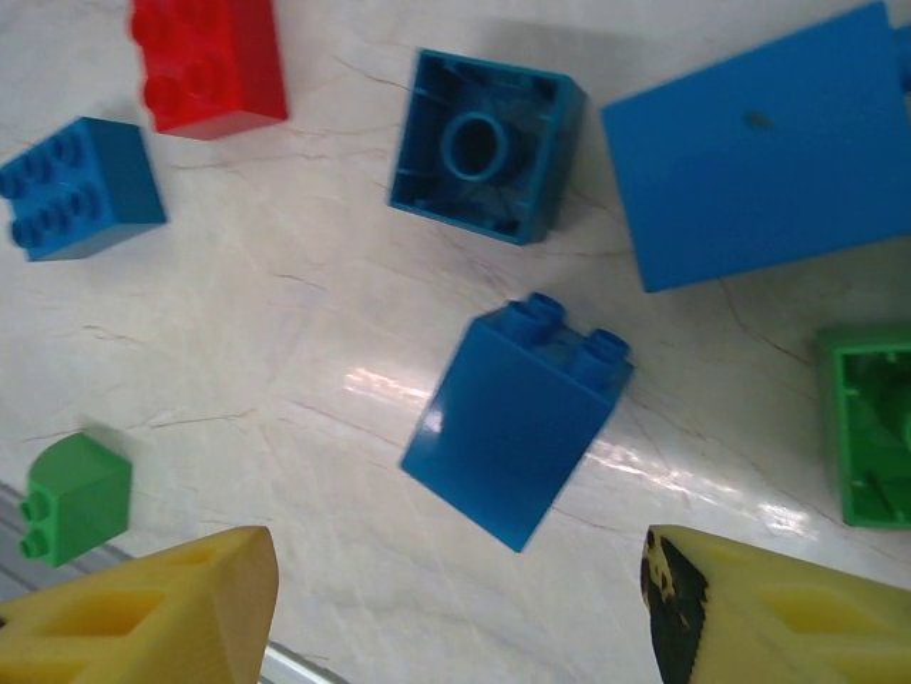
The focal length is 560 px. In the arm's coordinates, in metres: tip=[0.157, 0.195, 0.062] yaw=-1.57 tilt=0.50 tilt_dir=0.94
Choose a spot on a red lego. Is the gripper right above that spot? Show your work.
Red lego: pixel (214, 86)
Going straight down, the gripper lands at: (500, 502)
Error right in the image ≈ -0.076 m
Error up in the image ≈ 0.091 m
Image right, in the arm's axes = (cos(yaw), sin(yaw)) = (cos(-1.57), sin(-1.57)) = (0.001, -1.000)
Image up, in the arm's axes = (-sin(yaw), cos(yaw)) = (1.000, 0.001)
Move = error right × image right + error up × image up = -0.076 × (0.001, -1.000) + 0.091 × (1.000, 0.001) = (0.091, 0.076) m
New position = tip + move = (0.157, 0.195) + (0.091, 0.076) = (0.248, 0.271) m
Length of the move = √(0.091² + 0.076²) = 0.119 m
Lined up (within 0.02 m)? 0.119 ≥ 0.02, so no
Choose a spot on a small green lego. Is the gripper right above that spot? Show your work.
Small green lego: pixel (74, 509)
Going straight down, the gripper lands at: (500, 502)
Error right in the image ≈ -0.163 m
Error up in the image ≈ -0.038 m
Image right, in the arm's axes = (cos(yaw), sin(yaw)) = (cos(-1.57), sin(-1.57)) = (0.001, -1.000)
Image up, in the arm's axes = (-sin(yaw), cos(yaw)) = (1.000, 0.001)
Move = error right × image right + error up × image up = -0.163 × (0.001, -1.000) + (-0.038) × (1.000, 0.001) = (-0.038, 0.163) m
New position = tip + move = (0.157, 0.195) + (-0.038, 0.163) = (0.119, 0.358) m
Length of the move = √((-0.038)² + 0.163²) = 0.167 m
Lined up (within 0.02 m)? 0.167 ≥ 0.02, so no
